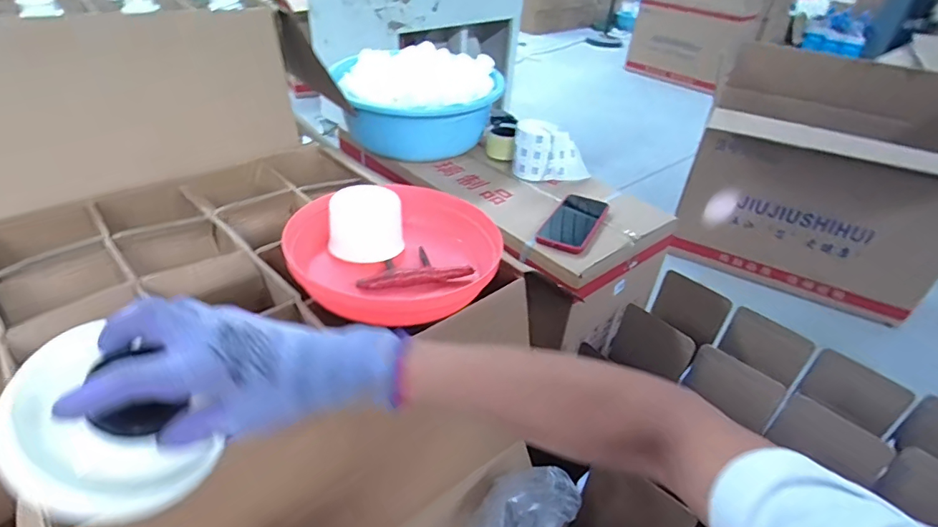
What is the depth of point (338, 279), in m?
0.532
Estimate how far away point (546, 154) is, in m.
0.949
